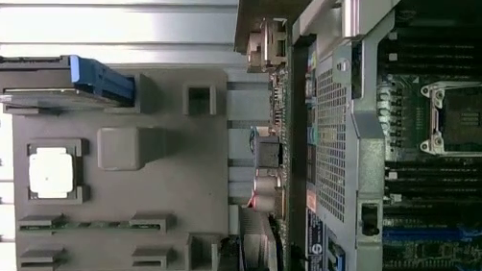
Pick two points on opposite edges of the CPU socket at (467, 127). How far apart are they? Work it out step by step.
True span ≈ 7.4 cm
Endpoints: (467, 156), (468, 83)
Apparent span = sqrt((468 - 467)^2 + (156 - 83)^2) = 73 px
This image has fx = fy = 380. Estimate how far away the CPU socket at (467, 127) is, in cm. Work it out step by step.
Depth = focal length * true span / apparent span = 380 * 7.4 / 73 = 38.5 cm
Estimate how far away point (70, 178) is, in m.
0.371
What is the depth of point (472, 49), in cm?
37.6
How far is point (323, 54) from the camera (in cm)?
32.3
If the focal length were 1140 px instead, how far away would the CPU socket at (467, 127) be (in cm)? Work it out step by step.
Depth = focal length * true span / apparent span = 1140 * 7.4 / 73 = 115.6 cm
